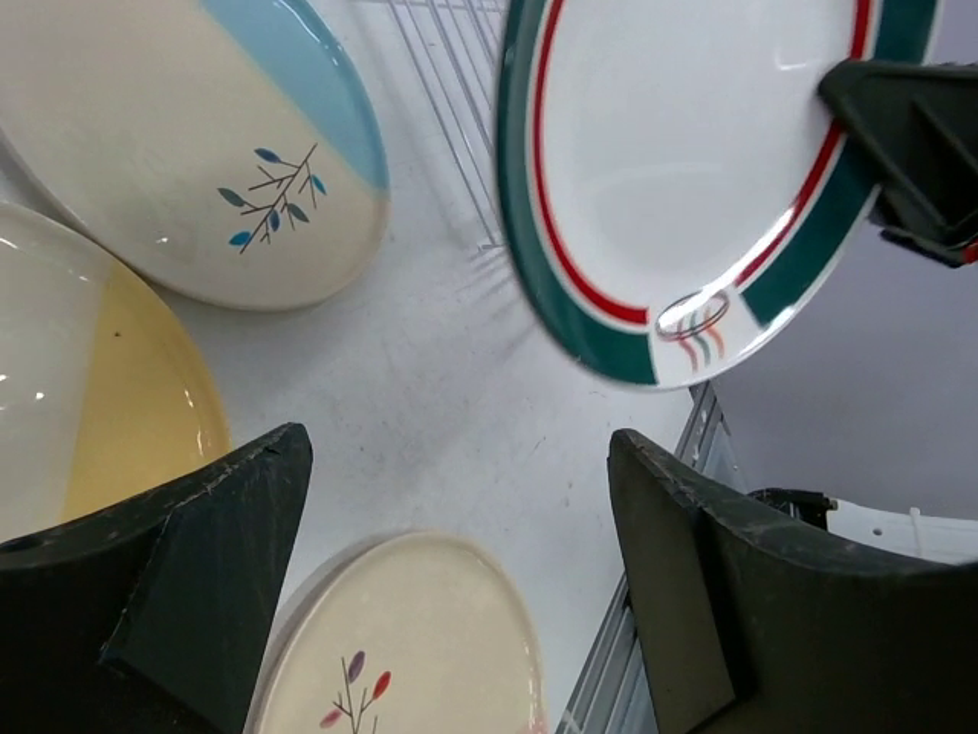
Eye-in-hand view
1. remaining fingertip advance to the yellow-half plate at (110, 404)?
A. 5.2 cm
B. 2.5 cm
A
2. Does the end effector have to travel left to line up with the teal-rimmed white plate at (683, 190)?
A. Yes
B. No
B
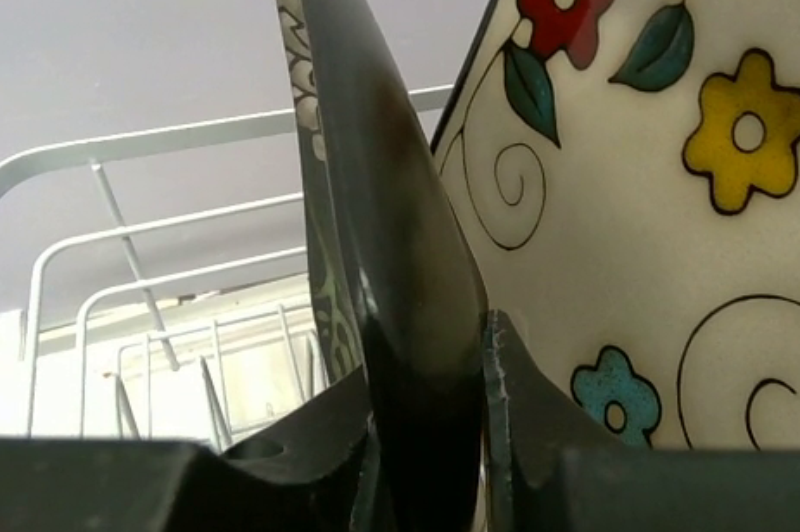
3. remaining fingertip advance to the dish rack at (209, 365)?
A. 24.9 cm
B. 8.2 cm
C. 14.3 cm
B
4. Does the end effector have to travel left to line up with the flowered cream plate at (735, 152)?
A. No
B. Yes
A
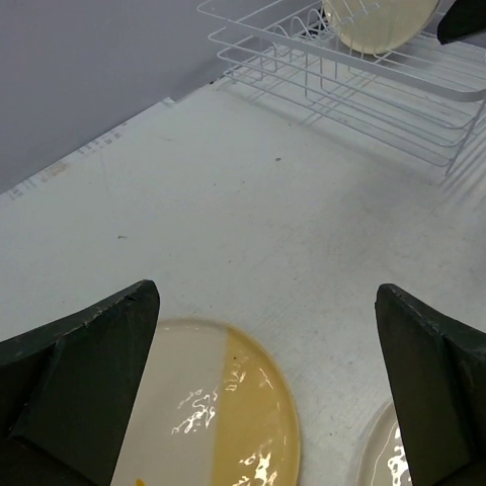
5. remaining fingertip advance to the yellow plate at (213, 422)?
0.5 cm
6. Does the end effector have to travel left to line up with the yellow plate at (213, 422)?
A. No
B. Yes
B
